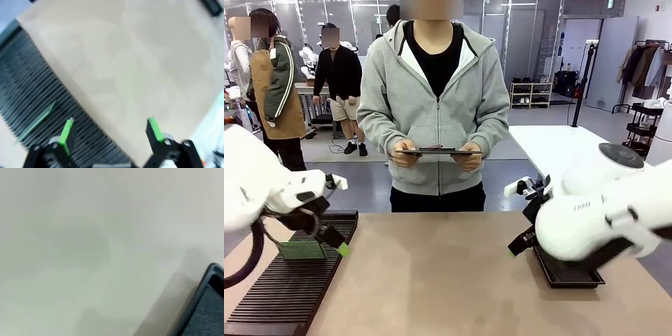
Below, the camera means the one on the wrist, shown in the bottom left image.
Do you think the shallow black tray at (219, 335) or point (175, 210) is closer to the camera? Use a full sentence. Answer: Of the shallow black tray at (219, 335) and point (175, 210), the lower depth value goes to the shallow black tray at (219, 335).
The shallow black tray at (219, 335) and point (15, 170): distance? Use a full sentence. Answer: A straight line from the shallow black tray at (219, 335) to point (15, 170) would be 30.9 cm long.
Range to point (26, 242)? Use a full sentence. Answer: The distance from the camera to point (26, 242) is 26.5 cm.
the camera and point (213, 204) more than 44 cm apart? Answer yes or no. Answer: No
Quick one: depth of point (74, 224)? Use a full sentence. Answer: In camera coordinates, point (74, 224) has a depth of 27.7 cm.
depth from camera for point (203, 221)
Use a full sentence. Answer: Along the camera's viewing axis, point (203, 221) is 30.2 cm out.
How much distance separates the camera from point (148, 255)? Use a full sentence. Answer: Along the camera's viewing axis, point (148, 255) is 28.0 cm out.
